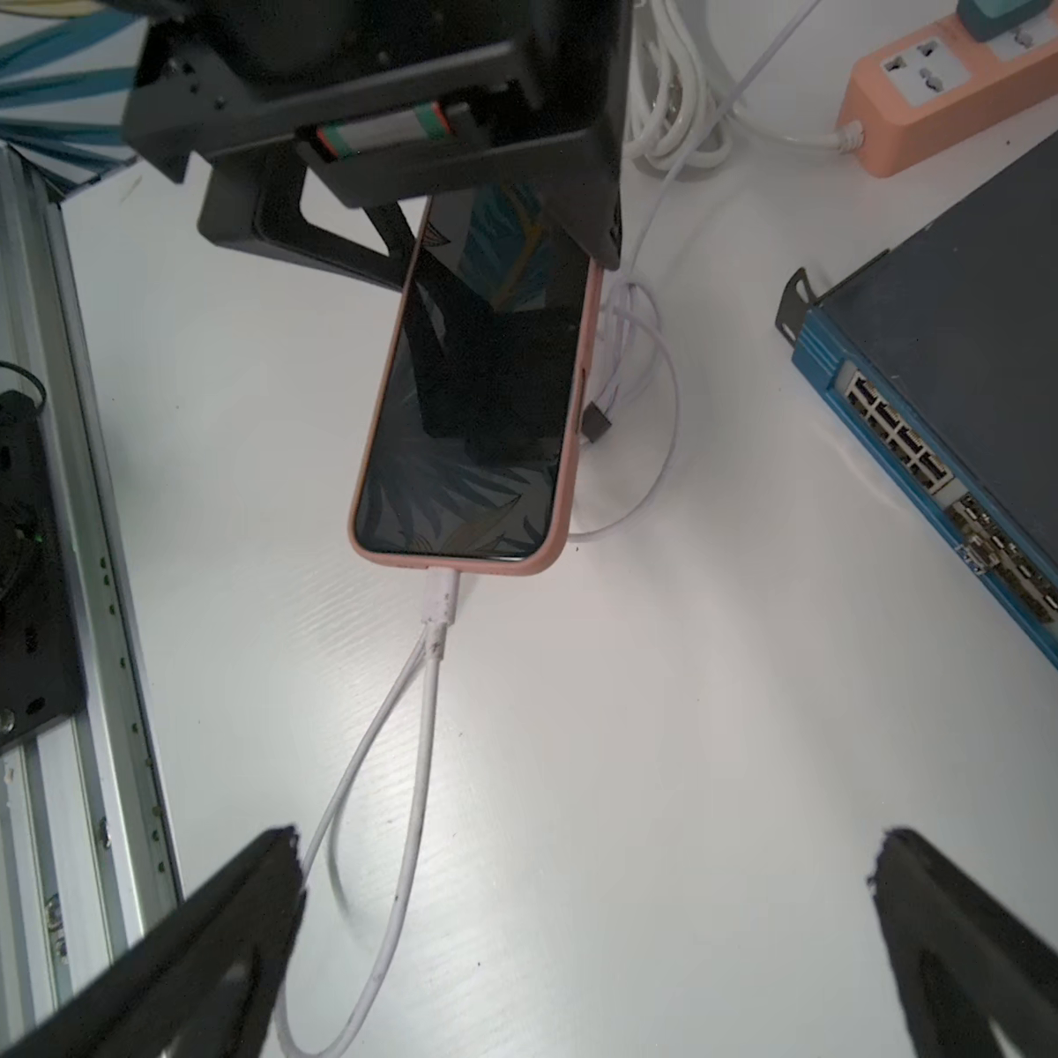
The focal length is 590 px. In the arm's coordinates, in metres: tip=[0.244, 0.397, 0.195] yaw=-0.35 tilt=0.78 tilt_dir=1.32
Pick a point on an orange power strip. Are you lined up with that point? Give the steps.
Orange power strip: pixel (936, 85)
Where the gripper would land if lowered vertically: (630, 777)
Gap right in the picture ≈ 0.165 m
Gap up in the picture ≈ 0.313 m
Picture right, in the arm's axes = (cos(yaw), sin(yaw)) = (cos(-0.35), sin(-0.35)) = (0.939, -0.343)
Picture up, in the arm's axes = (-sin(yaw), cos(yaw)) = (0.343, 0.939)
Move = gap right * picture right + gap up * picture up = 0.165 * (0.939, -0.343) + 0.313 * (0.343, 0.939) = (0.262, 0.237) m
Target = tip + move = (0.244, 0.397) + (0.262, 0.237) = (0.506, 0.634) m
Length of the move = sqrt(0.262^2 + 0.237^2) = 0.353 m
Lined up (within 0.02 m)? 0.353 >= 0.02, so no
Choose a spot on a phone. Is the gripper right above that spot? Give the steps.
Phone: pixel (466, 479)
Where the gripper would land if lowered vertically: (630, 777)
Gap right in the picture ≈ -0.044 m
Gap up in the picture ≈ 0.086 m
Picture right, in the arm's axes = (cos(yaw), sin(yaw)) = (cos(-0.35), sin(-0.35)) = (0.939, -0.343)
Picture up, in the arm's axes = (-sin(yaw), cos(yaw)) = (0.343, 0.939)
Move = gap right * picture right + gap up * picture up = -0.044 * (0.939, -0.343) + 0.086 * (0.343, 0.939) = (-0.012, 0.096) m
Target = tip + move = (0.244, 0.397) + (-0.012, 0.096) = (0.232, 0.493) m
Length of the move = sqrt((-0.012)^2 + 0.096^2) = 0.097 m
Lined up (within 0.02 m)? 0.097 >= 0.02, so no
